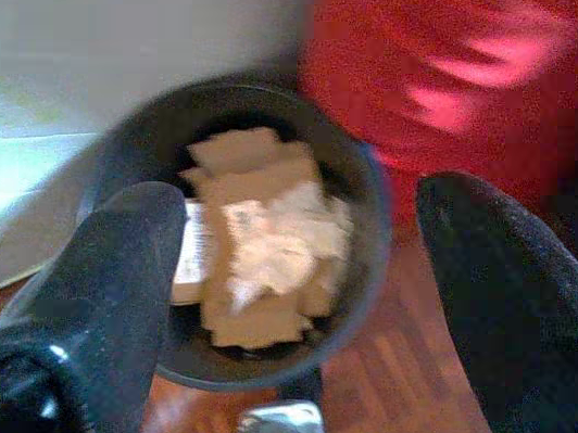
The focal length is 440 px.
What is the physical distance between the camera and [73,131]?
0.440 meters

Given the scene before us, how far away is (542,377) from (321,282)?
41.8 cm

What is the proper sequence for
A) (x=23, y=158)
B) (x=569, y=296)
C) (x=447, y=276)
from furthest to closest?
(x=23, y=158) > (x=447, y=276) > (x=569, y=296)

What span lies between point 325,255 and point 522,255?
426 mm

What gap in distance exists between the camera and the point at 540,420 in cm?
6.2

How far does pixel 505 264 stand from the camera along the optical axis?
0.066m

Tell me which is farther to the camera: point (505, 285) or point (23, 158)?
point (23, 158)

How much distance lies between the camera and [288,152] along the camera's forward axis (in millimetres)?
507

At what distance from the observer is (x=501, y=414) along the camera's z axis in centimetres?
6.8

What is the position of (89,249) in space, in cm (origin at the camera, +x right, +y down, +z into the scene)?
(-3.0, 0.5, 6.7)

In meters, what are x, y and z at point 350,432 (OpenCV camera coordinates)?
(0.086, 0.302, 0.604)

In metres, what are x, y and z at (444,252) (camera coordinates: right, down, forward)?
(0.031, 0.007, 0.087)

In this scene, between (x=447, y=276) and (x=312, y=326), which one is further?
(x=312, y=326)

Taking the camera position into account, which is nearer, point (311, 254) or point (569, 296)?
point (569, 296)

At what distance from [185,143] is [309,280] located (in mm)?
211

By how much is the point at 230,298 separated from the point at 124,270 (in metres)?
0.404

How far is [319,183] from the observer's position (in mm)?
509

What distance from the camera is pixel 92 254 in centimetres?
6.6

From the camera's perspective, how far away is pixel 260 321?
46.0 cm

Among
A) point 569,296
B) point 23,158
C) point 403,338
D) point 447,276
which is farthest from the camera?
point 403,338

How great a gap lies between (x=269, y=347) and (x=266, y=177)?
187 mm

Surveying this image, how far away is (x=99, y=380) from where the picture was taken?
6.1 cm

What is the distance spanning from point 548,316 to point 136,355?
63 millimetres
